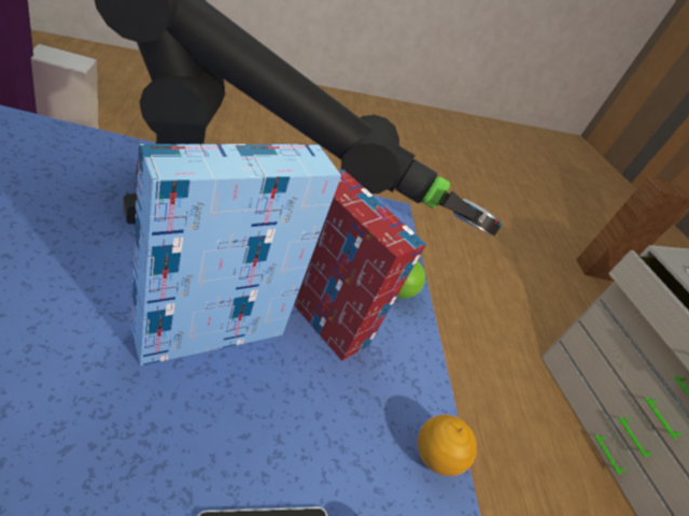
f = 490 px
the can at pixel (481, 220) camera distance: 84.2 cm
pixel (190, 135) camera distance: 76.2 cm
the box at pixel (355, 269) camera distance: 63.4 cm
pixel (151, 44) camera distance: 69.1 cm
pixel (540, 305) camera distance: 209.8 cm
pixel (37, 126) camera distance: 88.1 cm
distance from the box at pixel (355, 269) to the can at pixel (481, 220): 31.3 cm
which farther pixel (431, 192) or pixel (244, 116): pixel (244, 116)
